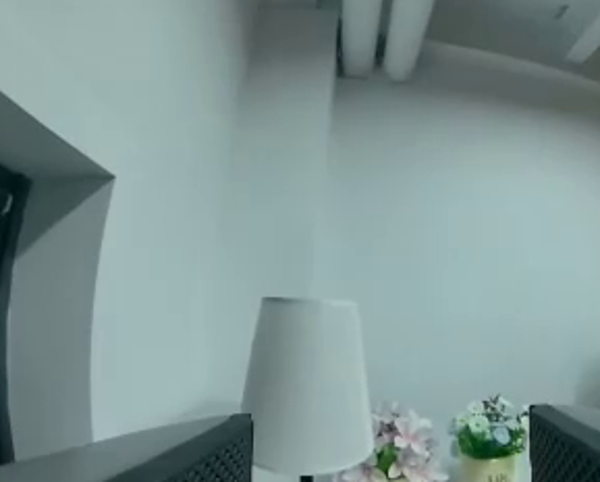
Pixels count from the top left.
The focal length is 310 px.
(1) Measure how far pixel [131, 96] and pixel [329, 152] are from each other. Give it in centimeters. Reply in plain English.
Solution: As the crow flies, pixel [131, 96] to pixel [329, 152] is 96.5cm.
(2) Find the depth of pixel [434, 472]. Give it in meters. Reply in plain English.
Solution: From the lens, pixel [434, 472] is about 0.374m away.
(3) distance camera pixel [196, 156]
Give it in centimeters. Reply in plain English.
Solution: Pixel [196, 156] sits 101.7cm from the camera.
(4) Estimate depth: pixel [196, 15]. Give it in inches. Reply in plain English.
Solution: From the viewpoint of this photo, pixel [196, 15] is 34.3in away.
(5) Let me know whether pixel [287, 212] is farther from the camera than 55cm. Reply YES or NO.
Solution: YES.
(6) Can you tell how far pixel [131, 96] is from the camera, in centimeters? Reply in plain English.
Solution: Pixel [131, 96] sits 67.6cm from the camera.
